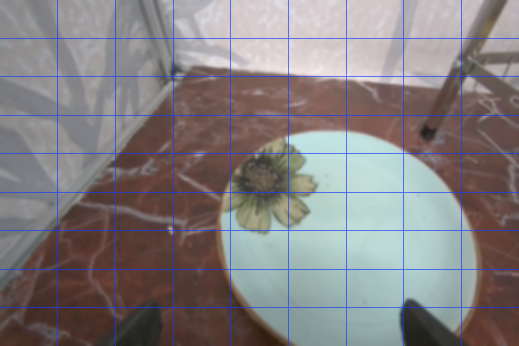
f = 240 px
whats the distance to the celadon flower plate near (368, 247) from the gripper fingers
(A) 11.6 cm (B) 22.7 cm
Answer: A
